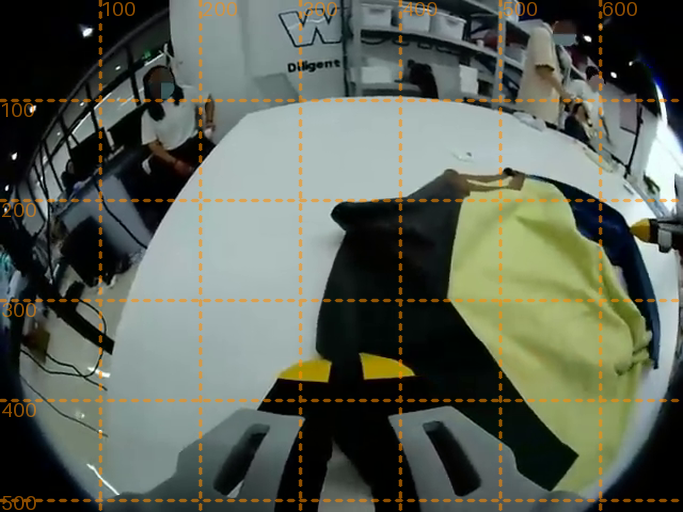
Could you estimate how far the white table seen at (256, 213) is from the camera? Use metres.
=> 0.226
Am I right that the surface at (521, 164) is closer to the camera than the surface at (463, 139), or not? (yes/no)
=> Yes
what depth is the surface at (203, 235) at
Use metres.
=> 0.211
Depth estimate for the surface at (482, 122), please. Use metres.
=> 0.513
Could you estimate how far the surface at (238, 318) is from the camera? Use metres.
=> 0.147
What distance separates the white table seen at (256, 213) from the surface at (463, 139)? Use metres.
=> 0.415
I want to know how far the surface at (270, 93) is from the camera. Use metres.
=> 1.269
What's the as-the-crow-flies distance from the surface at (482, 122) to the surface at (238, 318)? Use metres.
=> 0.769
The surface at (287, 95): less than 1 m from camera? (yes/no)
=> No
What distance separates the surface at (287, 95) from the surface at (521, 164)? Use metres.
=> 1.754
